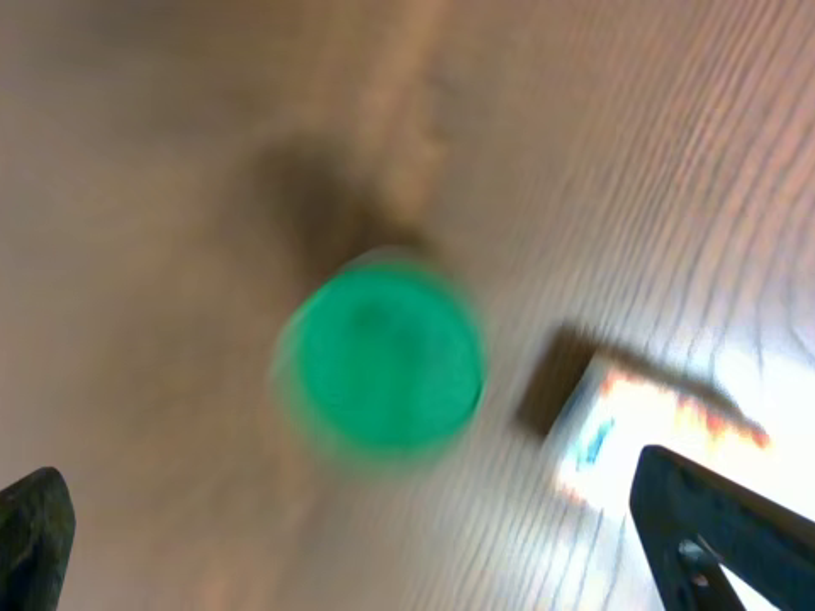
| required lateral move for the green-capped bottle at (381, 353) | right |
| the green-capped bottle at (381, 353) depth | 17.0 cm |
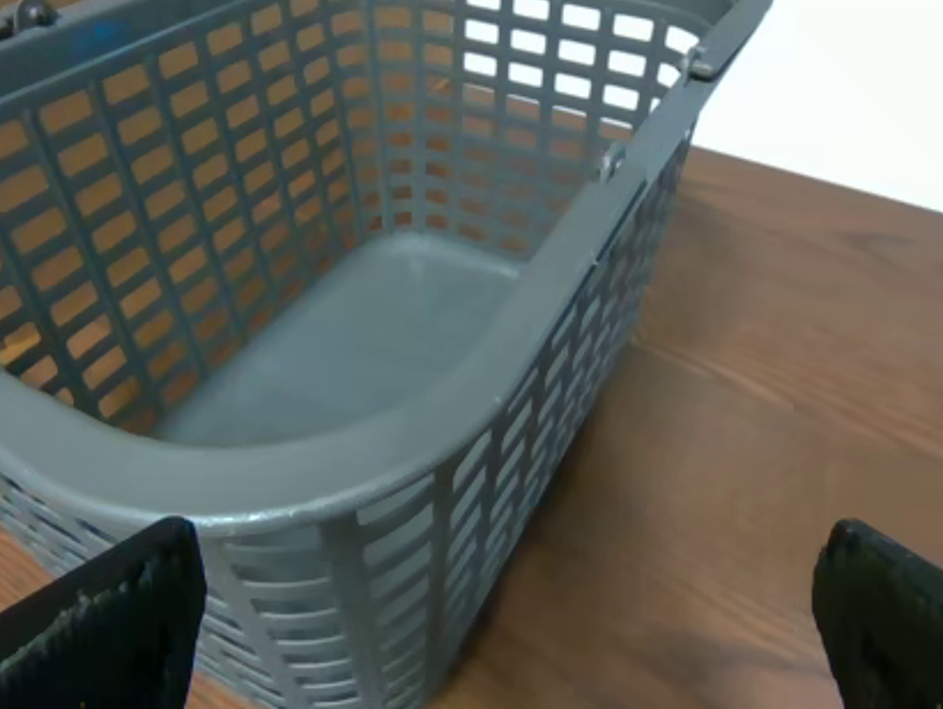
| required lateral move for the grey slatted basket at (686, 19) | right |
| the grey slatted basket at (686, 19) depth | 42.9 cm |
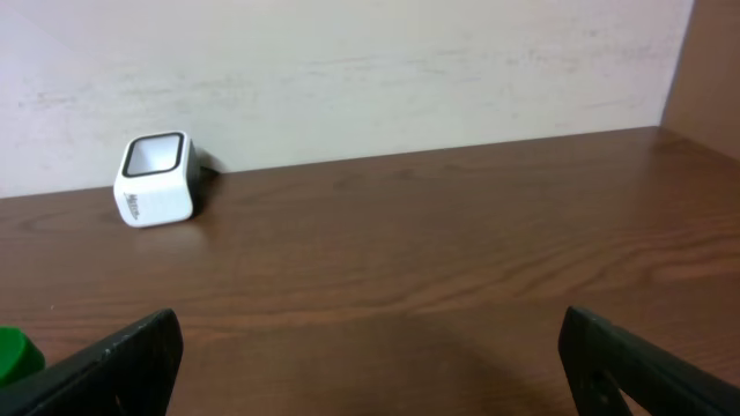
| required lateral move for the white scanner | left |
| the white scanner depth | 44.8 cm |
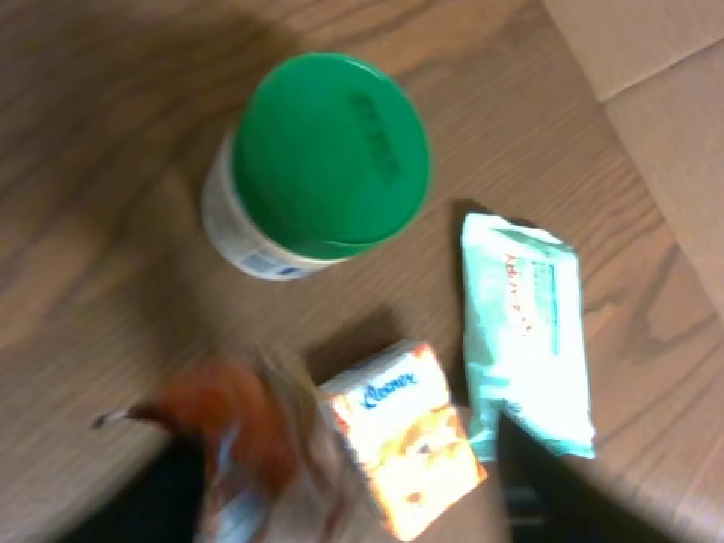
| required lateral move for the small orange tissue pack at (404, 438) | right |
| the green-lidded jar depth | 16.3 cm |
